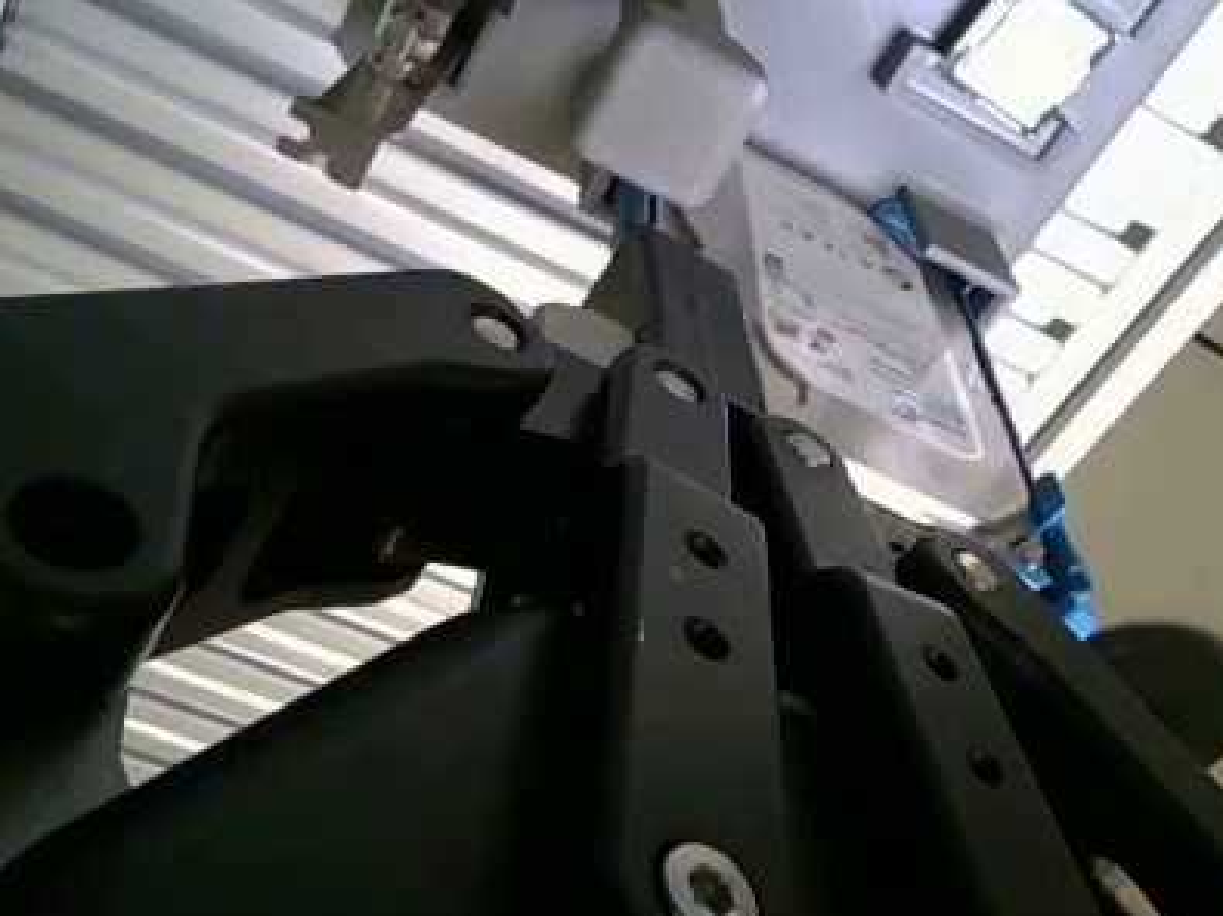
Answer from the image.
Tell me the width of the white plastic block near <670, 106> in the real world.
That'd be about 2.9 cm.
